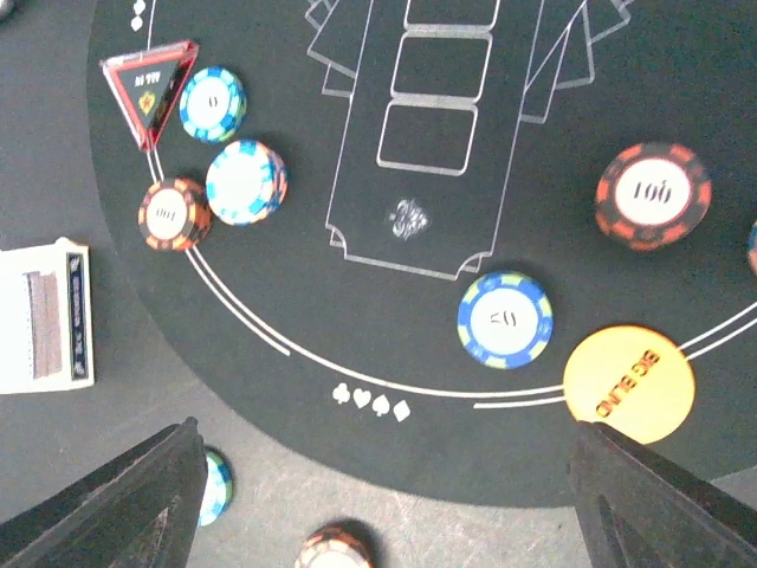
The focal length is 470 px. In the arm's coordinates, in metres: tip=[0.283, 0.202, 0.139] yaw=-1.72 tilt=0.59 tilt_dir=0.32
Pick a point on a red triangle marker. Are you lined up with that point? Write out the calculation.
Red triangle marker: at (146, 79)
Where the gripper would land: (465, 374)
Offset right in the image ≈ -0.190 m
Offset up in the image ≈ 0.172 m
Image right, in the arm's axes = (cos(yaw), sin(yaw)) = (cos(-1.72), sin(-1.72)) = (-0.149, -0.989)
Image up, in the arm's axes = (-sin(yaw), cos(yaw)) = (0.989, -0.149)
Move = offset right × image right + offset up × image up = -0.190 × (-0.149, -0.989) + 0.172 × (0.989, -0.149) = (0.198, 0.162) m
New position = tip + move = (0.283, 0.202) + (0.198, 0.162) = (0.481, 0.364) m
Length of the move = √(0.198² + 0.162²) = 0.256 m
Lined up (within 0.02 m)? 0.256 ≥ 0.02, so no
